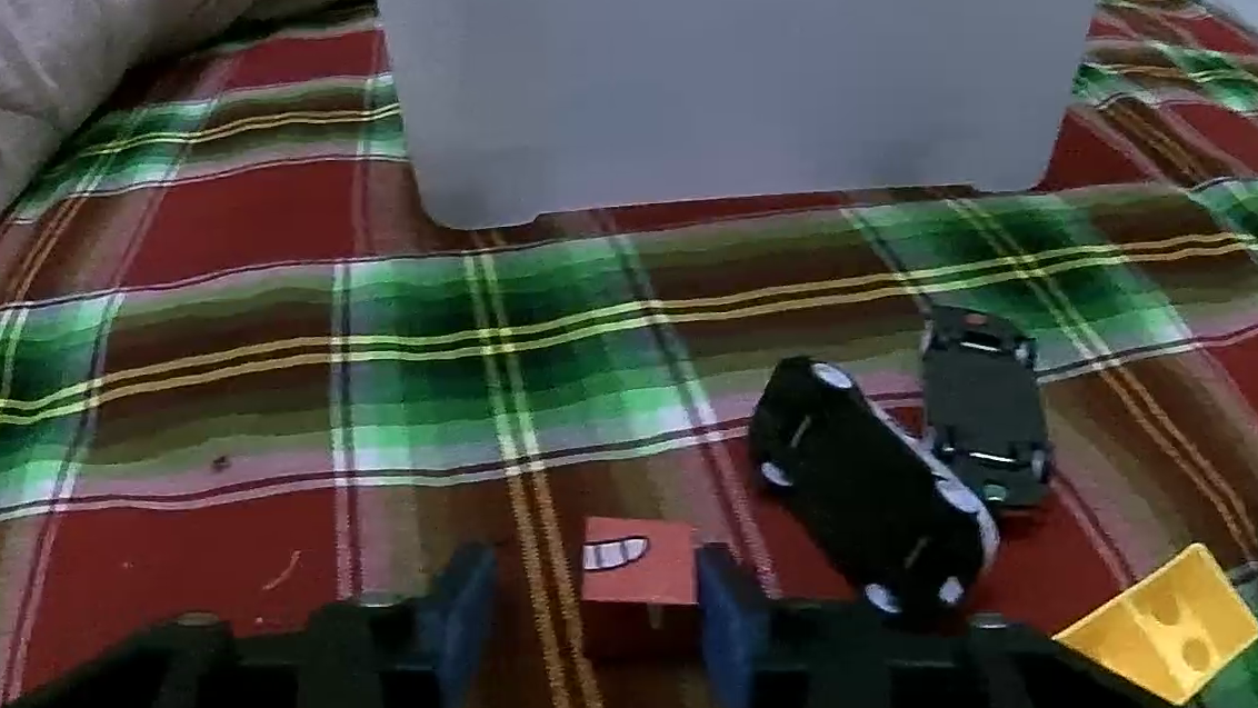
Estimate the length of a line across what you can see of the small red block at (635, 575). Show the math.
Physical span ≈ 2.6 cm
Opposite edges: (633, 520), (639, 658)
Apparent span = sqrt((639 - 633)^2 + (658 - 520)^2) = 138 px
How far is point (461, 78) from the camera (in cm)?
23.1
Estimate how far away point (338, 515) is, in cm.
17.7
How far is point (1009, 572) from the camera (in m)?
0.16
